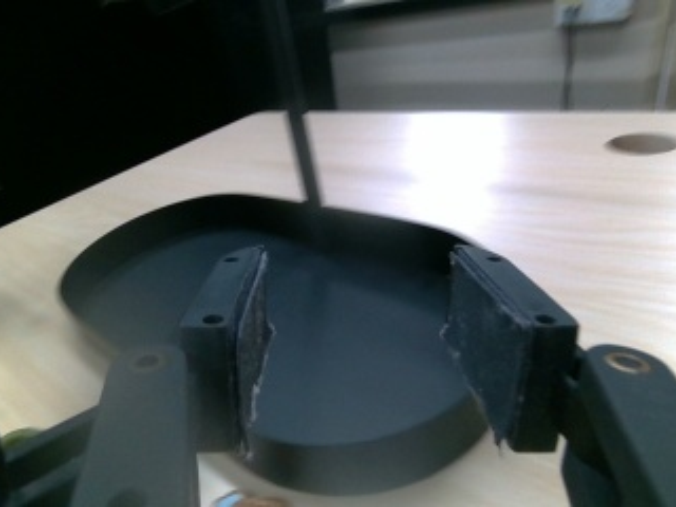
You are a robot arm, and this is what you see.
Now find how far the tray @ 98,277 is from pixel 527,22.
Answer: The Euclidean distance from pixel 527,22 to the tray @ 98,277 measures 140.6 cm.
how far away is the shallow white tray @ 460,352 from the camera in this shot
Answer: I can't answer that: there isn't a shallow white tray in the photo.
